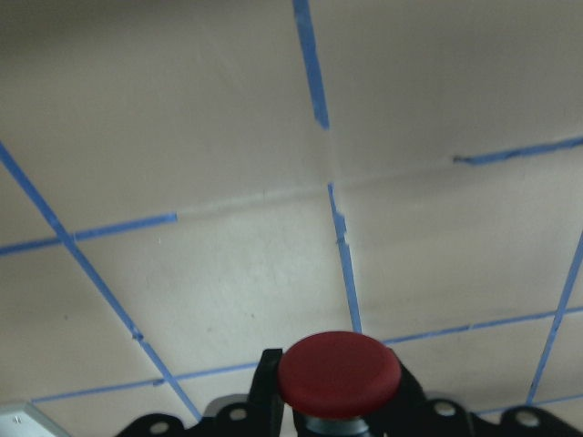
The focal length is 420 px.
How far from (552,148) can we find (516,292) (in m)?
0.187

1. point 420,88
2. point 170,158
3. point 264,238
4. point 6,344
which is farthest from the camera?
point 6,344

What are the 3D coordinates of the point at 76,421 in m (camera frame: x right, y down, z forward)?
(-0.299, 0.278, 0.580)

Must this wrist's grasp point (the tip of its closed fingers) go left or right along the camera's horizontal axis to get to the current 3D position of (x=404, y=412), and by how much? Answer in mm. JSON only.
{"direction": "right", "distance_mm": 18}

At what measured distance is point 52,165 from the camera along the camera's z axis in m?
0.327

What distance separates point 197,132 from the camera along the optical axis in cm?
31.8

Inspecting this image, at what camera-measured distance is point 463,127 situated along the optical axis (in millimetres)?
332

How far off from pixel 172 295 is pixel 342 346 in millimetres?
324

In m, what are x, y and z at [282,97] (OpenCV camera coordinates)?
(-0.008, -0.089, 0.306)

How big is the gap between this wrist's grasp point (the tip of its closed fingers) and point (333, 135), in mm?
209

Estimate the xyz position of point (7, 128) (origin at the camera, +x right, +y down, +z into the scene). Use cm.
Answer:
(-20.8, -6.6, 30.5)

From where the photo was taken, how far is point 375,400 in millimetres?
120

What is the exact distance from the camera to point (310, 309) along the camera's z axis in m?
0.461

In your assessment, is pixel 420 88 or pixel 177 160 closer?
pixel 420 88

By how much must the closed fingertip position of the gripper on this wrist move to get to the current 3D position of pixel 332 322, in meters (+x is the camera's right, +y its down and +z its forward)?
(0.032, 0.059, 0.319)

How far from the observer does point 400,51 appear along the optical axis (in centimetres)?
29.1

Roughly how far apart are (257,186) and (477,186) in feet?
0.631

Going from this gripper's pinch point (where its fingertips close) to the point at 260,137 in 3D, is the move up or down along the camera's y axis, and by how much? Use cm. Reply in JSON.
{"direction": "up", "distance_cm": 12.1}

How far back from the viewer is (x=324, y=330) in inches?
19.16

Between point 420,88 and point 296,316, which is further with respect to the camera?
point 296,316

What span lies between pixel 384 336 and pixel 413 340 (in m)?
0.038

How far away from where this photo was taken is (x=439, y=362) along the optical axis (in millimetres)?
550

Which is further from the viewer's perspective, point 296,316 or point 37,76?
point 296,316

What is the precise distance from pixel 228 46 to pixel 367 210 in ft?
0.595

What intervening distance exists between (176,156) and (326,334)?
0.228 meters

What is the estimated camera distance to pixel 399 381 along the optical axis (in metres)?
0.128

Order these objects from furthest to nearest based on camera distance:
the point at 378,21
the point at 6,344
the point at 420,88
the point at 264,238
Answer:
1. the point at 6,344
2. the point at 264,238
3. the point at 420,88
4. the point at 378,21
